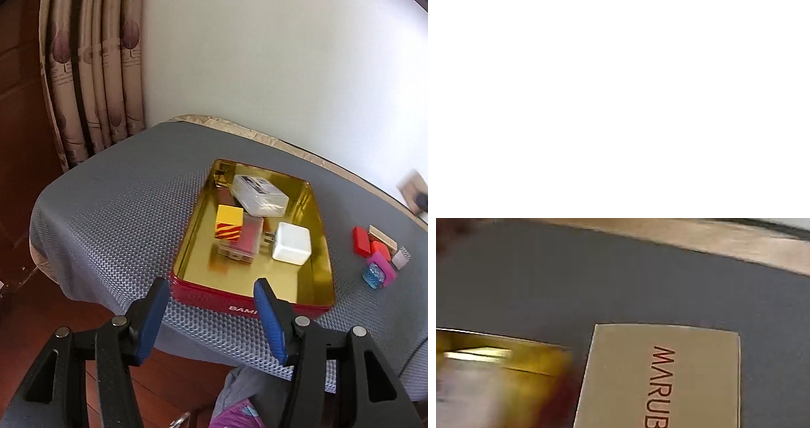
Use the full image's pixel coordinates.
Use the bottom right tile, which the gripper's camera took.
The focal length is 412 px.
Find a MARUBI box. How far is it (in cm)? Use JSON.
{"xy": [657, 403], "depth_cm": 10.6}
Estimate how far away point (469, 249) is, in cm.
55.4
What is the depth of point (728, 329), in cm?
35.4
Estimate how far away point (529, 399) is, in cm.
33.0
